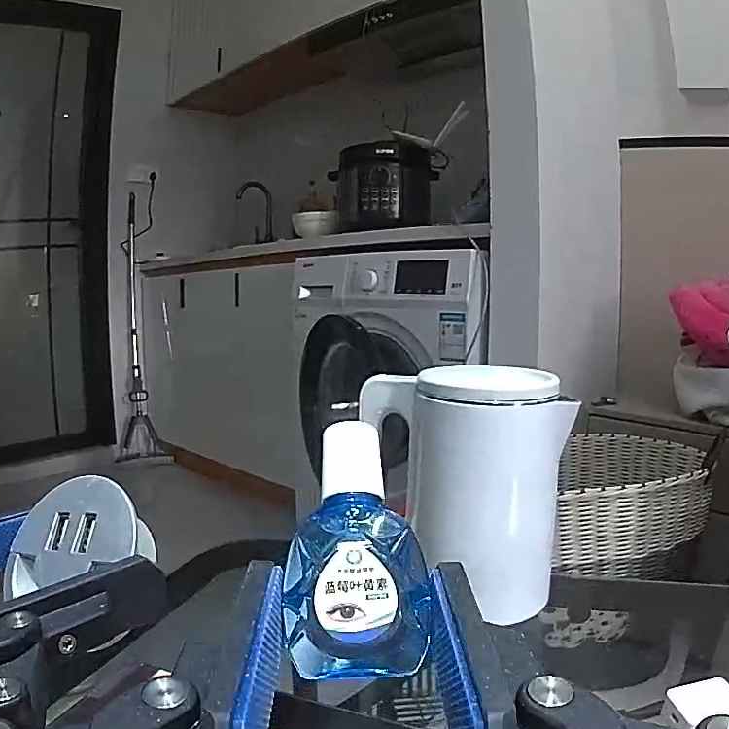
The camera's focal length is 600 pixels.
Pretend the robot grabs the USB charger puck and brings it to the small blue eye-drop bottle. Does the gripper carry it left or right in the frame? Right.
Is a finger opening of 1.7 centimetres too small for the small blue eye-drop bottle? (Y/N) Y.
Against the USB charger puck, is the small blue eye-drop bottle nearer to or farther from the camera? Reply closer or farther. Closer.
